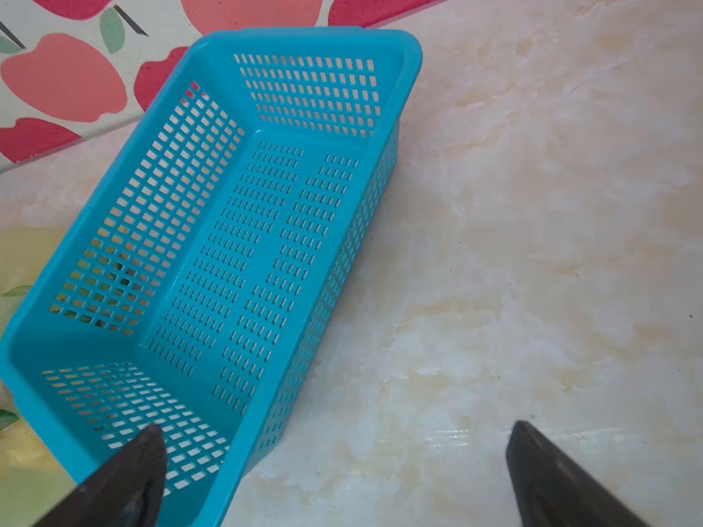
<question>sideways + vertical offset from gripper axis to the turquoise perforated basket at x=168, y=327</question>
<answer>It's 17.2cm to the left and 15.3cm down.</answer>
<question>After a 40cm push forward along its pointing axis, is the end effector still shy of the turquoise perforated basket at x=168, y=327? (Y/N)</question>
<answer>N</answer>
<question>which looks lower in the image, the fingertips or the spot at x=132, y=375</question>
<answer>In the image, the fingertips appear lower than the spot at x=132, y=375.</answer>
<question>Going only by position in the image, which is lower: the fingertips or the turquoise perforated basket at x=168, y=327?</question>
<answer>In the image, the fingertips appear lower than the turquoise perforated basket at x=168, y=327.</answer>
